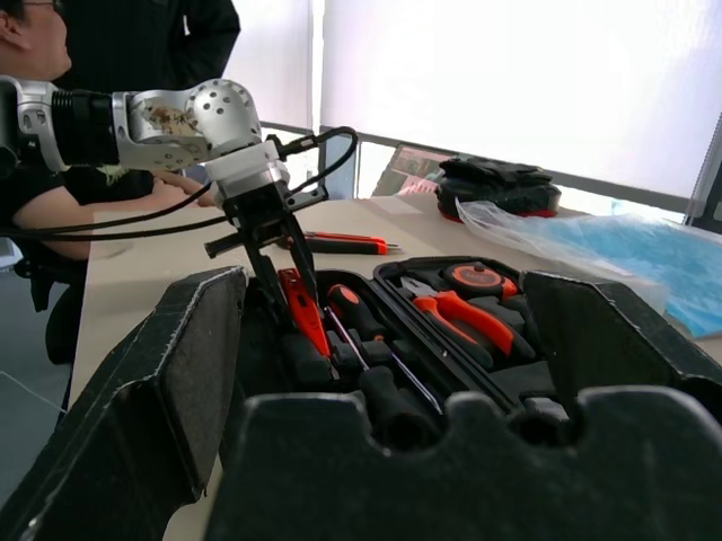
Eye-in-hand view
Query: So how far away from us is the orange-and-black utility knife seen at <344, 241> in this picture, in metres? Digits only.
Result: 0.534
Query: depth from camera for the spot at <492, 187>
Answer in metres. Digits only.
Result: 0.681
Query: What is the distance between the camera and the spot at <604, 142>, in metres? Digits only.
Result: 0.851
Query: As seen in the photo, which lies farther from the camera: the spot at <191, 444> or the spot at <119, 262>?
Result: spot at <119, 262>
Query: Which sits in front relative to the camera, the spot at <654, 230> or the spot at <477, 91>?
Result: spot at <654, 230>
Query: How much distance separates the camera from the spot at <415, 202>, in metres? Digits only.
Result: 0.792
